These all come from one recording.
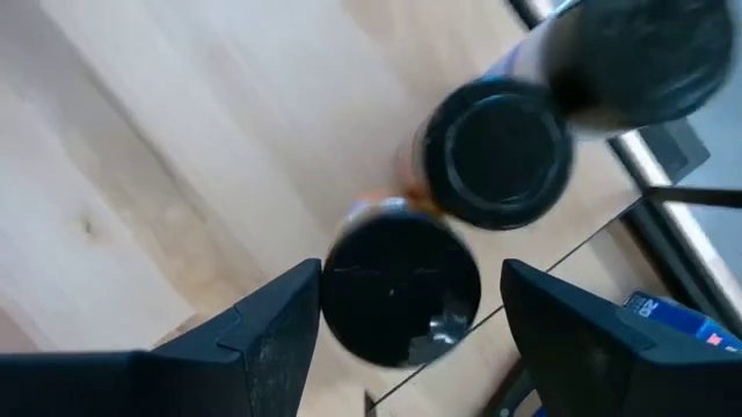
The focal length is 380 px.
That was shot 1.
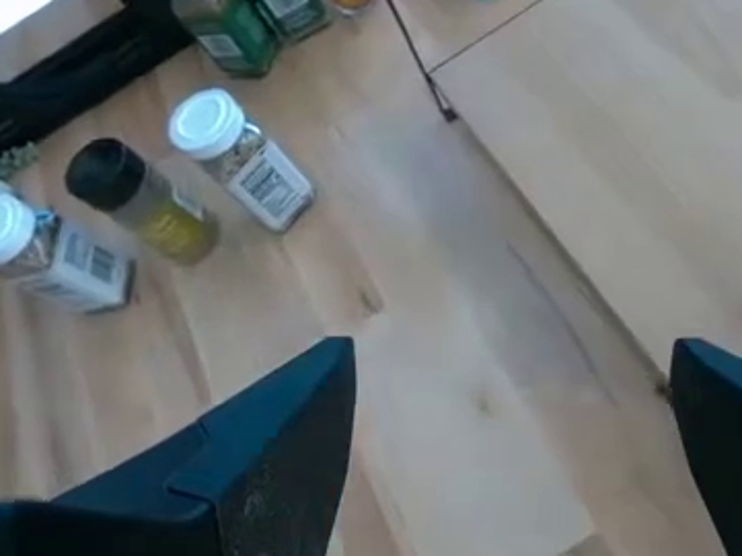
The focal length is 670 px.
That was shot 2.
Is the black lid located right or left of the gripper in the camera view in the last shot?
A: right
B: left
B
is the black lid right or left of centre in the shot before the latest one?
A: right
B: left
A
